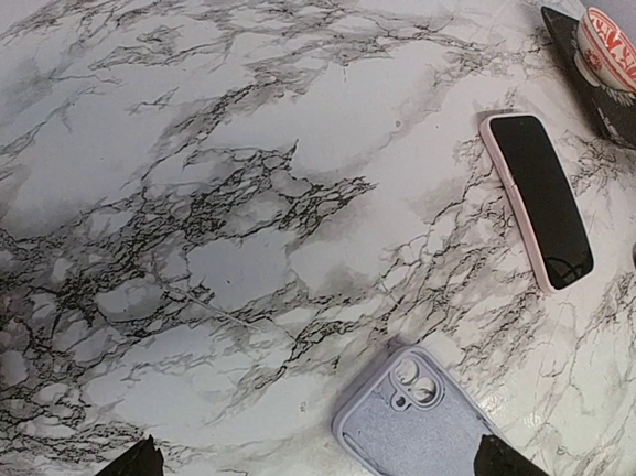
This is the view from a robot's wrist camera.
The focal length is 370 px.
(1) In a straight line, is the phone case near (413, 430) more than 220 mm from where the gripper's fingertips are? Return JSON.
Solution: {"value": false}
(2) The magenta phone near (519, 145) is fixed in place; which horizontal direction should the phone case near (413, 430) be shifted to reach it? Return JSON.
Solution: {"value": "right"}
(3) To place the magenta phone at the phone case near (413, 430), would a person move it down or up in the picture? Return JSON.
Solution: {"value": "down"}
